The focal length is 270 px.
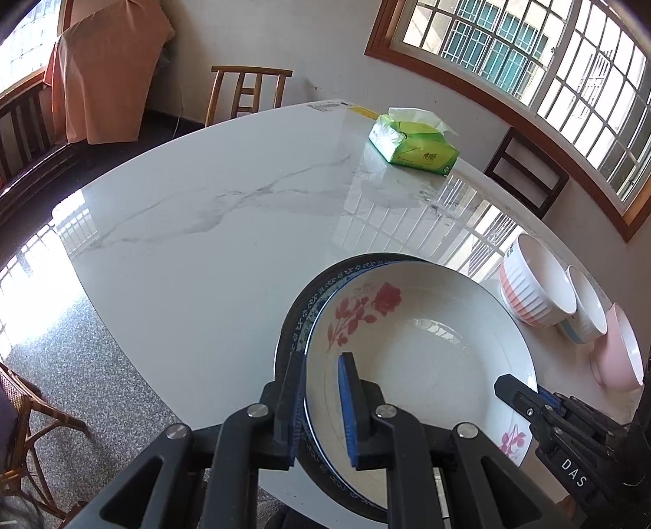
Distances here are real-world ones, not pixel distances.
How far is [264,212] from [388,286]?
144mm

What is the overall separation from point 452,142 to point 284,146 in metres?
0.938

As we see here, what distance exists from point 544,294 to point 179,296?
320 millimetres

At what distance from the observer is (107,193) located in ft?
0.743

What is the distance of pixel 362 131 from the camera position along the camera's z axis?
0.477m

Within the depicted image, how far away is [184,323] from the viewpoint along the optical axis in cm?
16.4

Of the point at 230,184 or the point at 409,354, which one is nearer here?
the point at 409,354

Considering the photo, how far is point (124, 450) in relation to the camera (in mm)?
496

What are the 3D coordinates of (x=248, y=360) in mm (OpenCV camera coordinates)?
(-50, 62, 159)

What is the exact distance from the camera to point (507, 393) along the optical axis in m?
0.139

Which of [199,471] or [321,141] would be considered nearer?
[199,471]

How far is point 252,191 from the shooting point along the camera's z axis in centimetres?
27.3

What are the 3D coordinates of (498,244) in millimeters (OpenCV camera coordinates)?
(256, -34, 337)

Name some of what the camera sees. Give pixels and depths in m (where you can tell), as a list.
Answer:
- white marble table [221,231]: 0.225 m
- green tissue pack [412,146]: 0.373 m
- plain pink bowl [618,348]

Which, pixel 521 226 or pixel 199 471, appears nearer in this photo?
pixel 199 471

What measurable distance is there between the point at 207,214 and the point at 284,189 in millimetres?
90

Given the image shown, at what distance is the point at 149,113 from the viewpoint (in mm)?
1713

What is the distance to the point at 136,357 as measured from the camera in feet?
0.447
